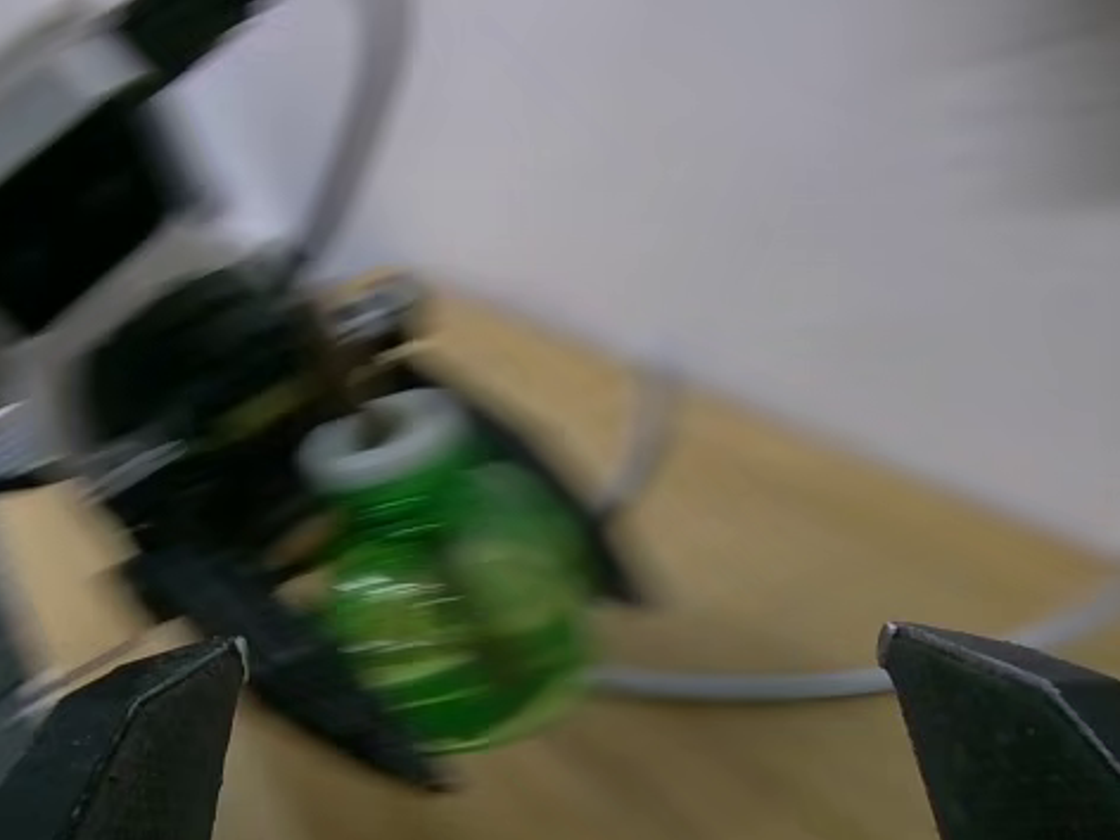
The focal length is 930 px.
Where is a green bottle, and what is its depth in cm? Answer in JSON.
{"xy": [459, 582], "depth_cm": 15.7}
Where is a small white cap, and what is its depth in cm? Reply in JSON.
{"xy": [428, 423], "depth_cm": 16.5}
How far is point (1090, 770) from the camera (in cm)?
7.0
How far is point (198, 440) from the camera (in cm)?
17.0
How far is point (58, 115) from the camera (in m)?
0.140
